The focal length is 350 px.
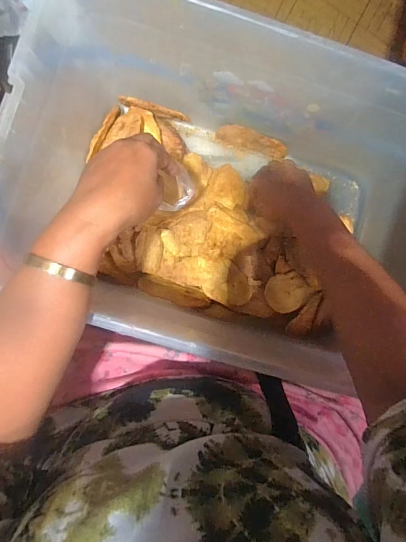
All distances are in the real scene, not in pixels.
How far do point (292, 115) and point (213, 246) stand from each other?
8.25 inches

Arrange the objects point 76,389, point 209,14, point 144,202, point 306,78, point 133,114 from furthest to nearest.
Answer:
1. point 133,114
2. point 76,389
3. point 306,78
4. point 209,14
5. point 144,202

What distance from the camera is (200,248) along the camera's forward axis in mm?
510

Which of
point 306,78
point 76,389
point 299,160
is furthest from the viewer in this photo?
point 299,160

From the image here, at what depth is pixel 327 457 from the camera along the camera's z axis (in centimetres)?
43.1

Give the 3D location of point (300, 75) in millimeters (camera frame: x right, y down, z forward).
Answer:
(112, -222, 372)

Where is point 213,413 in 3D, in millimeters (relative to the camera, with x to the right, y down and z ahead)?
(13, 145, 365)

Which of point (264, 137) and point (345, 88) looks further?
point (264, 137)

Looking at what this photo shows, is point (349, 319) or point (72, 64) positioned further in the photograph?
point (72, 64)

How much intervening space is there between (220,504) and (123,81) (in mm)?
501

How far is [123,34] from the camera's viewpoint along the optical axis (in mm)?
386

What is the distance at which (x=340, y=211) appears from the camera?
0.570 meters

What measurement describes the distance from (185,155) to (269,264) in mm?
215

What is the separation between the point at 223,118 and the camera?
51.3 centimetres

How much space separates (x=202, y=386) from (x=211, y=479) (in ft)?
0.444

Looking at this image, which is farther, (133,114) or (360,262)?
(133,114)

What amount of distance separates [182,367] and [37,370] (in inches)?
9.15

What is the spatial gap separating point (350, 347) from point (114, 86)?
456 mm

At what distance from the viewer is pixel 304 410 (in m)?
0.445

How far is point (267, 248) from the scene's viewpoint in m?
0.534

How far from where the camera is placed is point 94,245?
0.275 metres

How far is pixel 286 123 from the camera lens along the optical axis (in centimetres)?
46.2

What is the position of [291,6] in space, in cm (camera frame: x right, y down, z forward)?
(27.6, -81.3, 100.1)
